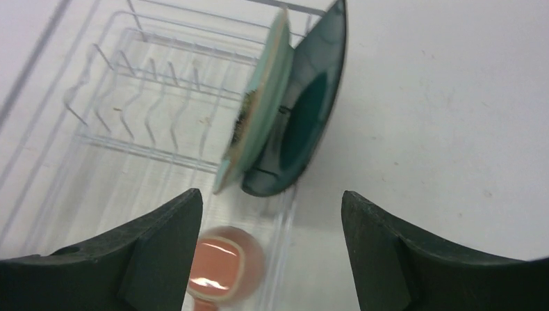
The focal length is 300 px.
Operator: Would the surface at [26, 111] be farther from the viewpoint than the surface at [495, 38]?
Robot: No.
Operator: Would the surface at [479, 98] be farther from the viewpoint than the surface at [420, 263]?
Robot: Yes.
Operator: depth from camera for the surface at [19, 125]
Robot: 16.1 in.
Operator: At what distance from the camera does the surface at [55, 129] appear?
Robot: 16.1 in.
Operator: Find the distance between the surface at [74, 161] and the camera.
Robot: 15.7 in.
Operator: I need the actual distance from the surface at [26, 111] to the surface at [19, 125], not the on-screen one.
Robot: 0.8 in.
